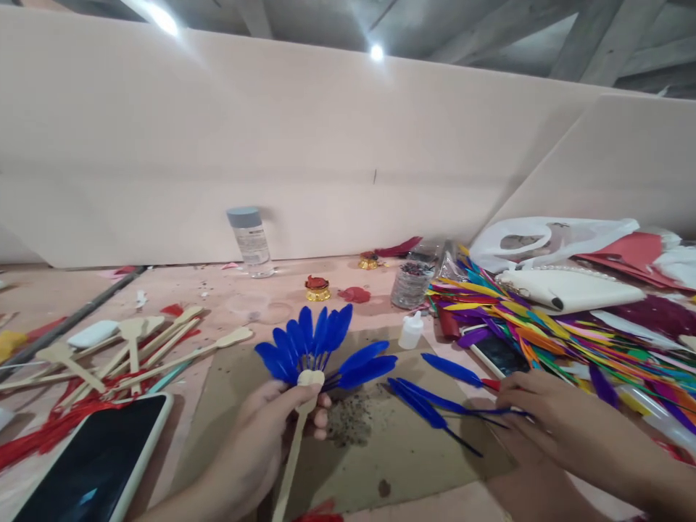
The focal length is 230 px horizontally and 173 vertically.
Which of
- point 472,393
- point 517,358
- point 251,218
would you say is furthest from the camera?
point 251,218

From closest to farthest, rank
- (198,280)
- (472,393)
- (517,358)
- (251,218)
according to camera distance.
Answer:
1. (472,393)
2. (517,358)
3. (251,218)
4. (198,280)

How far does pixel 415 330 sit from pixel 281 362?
18.2 cm

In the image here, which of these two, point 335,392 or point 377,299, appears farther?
point 377,299

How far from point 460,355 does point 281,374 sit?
0.870ft

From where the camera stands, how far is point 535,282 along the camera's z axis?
0.431 meters

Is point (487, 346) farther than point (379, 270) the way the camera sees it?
No

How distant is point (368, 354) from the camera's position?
28.0 centimetres

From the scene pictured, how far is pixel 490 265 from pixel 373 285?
0.303m

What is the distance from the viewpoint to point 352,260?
0.647m

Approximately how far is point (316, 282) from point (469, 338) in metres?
0.303

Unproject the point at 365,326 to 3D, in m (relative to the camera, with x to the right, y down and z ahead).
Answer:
(0.032, 0.155, 0.407)

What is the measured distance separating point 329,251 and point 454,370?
1.512 feet

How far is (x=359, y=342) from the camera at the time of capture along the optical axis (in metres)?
0.367

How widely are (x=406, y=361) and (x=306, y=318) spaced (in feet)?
0.557

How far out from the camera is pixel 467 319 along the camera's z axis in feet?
1.319

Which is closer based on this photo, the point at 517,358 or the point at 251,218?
the point at 517,358

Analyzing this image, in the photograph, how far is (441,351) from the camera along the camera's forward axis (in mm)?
355

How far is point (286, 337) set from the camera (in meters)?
0.304

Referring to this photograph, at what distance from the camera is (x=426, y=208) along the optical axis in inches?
23.44

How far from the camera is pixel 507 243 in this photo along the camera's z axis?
64.0 cm

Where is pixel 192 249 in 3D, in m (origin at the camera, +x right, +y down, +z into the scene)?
(-0.376, -0.036, 0.593)

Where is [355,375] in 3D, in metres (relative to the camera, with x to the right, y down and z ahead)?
(0.009, 0.174, 0.262)
